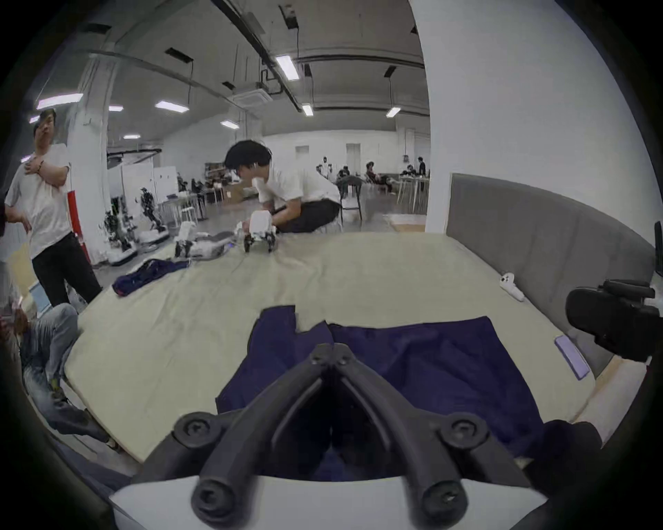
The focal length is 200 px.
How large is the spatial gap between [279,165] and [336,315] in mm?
945

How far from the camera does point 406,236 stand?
3.396ft

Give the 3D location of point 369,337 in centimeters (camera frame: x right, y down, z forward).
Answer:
(8.1, 15.5, 39.8)

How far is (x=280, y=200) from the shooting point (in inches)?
48.72

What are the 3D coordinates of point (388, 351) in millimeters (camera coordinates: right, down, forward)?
(114, 171, 358)

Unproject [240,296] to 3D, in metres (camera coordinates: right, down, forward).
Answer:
(-0.282, 0.096, 0.561)

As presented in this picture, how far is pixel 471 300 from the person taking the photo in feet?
1.640

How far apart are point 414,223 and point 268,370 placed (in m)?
3.168

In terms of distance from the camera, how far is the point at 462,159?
0.899 meters

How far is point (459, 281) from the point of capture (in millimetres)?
600

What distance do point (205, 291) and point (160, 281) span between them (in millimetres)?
316

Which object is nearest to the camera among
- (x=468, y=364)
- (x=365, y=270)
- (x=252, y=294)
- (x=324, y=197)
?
(x=468, y=364)

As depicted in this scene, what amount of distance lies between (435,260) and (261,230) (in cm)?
78.7

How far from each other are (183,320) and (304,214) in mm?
915

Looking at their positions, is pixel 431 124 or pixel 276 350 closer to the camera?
pixel 276 350

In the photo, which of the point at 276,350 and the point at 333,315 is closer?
the point at 276,350

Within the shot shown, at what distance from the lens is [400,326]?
429 mm

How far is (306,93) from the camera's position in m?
6.142

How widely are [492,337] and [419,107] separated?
388.76 inches

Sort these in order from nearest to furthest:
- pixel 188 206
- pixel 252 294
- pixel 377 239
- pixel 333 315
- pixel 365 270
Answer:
1. pixel 333 315
2. pixel 252 294
3. pixel 365 270
4. pixel 377 239
5. pixel 188 206

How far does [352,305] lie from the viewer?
0.522 meters

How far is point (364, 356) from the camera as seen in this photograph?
1.169 feet
